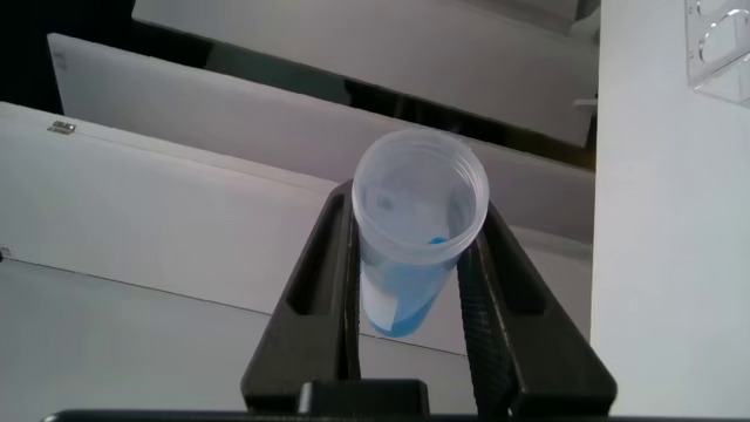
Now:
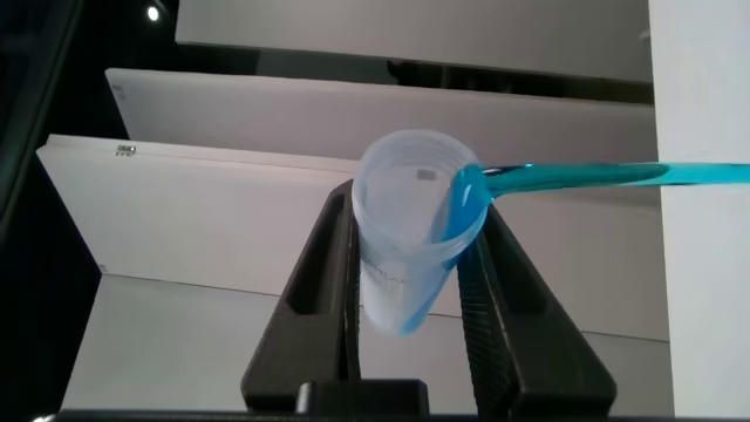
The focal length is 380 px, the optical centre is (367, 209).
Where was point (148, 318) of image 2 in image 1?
[54, 313]
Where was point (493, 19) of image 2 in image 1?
[455, 62]
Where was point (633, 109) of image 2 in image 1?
[566, 169]
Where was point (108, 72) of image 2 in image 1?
[51, 36]
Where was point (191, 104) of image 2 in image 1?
[144, 90]
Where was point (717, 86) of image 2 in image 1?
[647, 180]
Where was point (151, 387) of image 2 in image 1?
[45, 392]
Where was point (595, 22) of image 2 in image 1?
[540, 83]
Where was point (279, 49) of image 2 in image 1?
[244, 49]
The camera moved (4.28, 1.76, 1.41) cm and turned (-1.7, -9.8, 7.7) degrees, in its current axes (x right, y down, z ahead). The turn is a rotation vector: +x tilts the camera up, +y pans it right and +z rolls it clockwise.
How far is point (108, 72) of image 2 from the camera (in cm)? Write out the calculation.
In image 1: (51, 36)
Lens distortion: small
Corrected for the turn = (51, 36) rotated by (1.7, 9.8, -7.7) degrees = (127, 79)
Parallax in x = 127 - 108 = 19 px
Pixels from centre = 127 - 367 = -240 px
Depth = (focal length * move right - pixels from centre * move ahead) / parallax = (380 * 4.28 - (-240) * 1.41) / 19 = (1626.4 - (-338.4)) / 19 = 1964.8 / 19 = 103.4 cm
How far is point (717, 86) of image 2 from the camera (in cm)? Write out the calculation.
In image 1: (647, 180)
Lens distortion: small
Corrected for the turn = (647, 180) rotated by (1.7, 9.8, -7.7) degrees = (756, 115)
Parallax in x = 756 - 717 = 39 px
Pixels from centre = 756 - 367 = 389 px
Depth = (focal length * move right - pixels from centre * move ahead) / parallax = (380 * 4.28 - 389 * 1.41) / 39 = (1626.4 - 548.49) / 39 = 1077.91 / 39 = 27.6 cm
